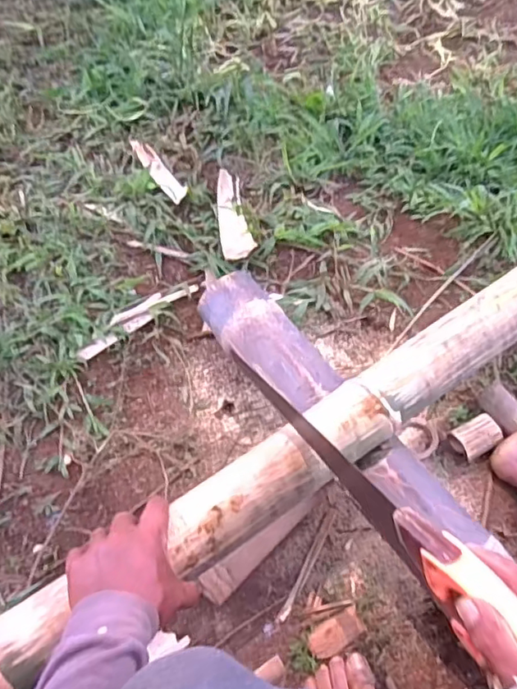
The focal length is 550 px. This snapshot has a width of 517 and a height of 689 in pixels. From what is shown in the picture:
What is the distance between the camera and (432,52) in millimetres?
1526

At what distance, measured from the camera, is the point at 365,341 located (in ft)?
3.121

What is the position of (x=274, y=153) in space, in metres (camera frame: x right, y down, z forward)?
(0.035, -0.407, 1.216)

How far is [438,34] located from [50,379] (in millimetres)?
1421

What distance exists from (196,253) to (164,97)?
19.00 inches

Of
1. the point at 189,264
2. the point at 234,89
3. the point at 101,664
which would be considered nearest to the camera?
the point at 101,664

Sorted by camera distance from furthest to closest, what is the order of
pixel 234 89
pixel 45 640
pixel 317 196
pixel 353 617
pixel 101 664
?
pixel 234 89 → pixel 317 196 → pixel 353 617 → pixel 45 640 → pixel 101 664

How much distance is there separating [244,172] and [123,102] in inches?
14.26

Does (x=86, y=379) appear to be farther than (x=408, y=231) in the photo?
No

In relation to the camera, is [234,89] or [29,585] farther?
[234,89]

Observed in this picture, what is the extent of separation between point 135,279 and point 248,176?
0.357 metres

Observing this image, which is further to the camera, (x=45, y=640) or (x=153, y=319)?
(x=153, y=319)

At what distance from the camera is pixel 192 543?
0.543 metres

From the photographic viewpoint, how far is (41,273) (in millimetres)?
1013

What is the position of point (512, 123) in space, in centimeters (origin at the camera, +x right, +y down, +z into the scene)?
(55.1, -47.6, 121.3)

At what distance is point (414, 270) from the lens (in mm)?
1050

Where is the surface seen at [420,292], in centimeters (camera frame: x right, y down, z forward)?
(30.0, -9.5, 102.3)

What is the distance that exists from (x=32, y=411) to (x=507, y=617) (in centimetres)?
71.0

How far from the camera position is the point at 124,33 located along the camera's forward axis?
1.536m

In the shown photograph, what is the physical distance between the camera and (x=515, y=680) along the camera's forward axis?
0.335 m

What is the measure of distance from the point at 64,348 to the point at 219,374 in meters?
0.251

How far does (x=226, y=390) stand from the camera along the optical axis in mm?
892

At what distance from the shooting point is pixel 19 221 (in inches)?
42.63
